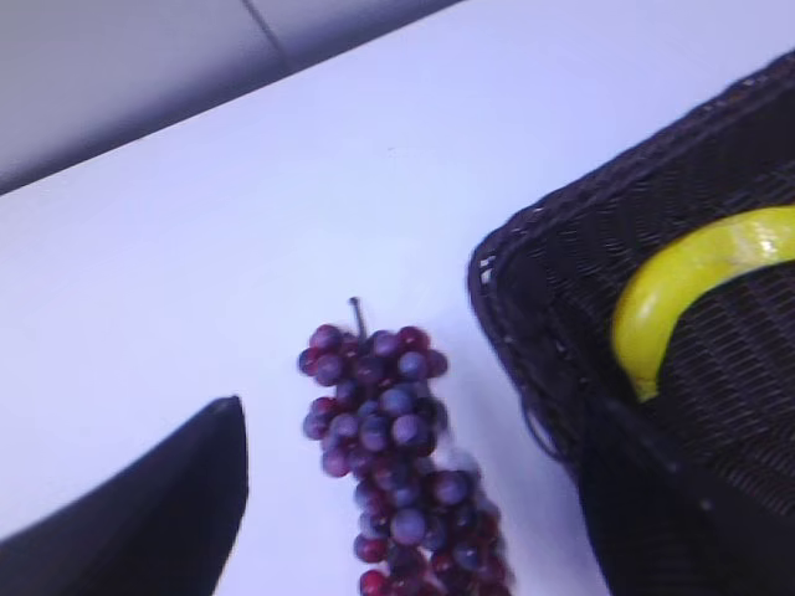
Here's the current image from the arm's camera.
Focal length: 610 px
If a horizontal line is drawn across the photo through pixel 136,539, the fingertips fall above it.
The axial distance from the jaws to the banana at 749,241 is 238 mm.
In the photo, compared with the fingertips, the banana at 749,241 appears higher.
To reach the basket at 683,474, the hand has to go right.
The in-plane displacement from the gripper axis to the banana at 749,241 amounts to 196 mm to the right and 30 mm down.
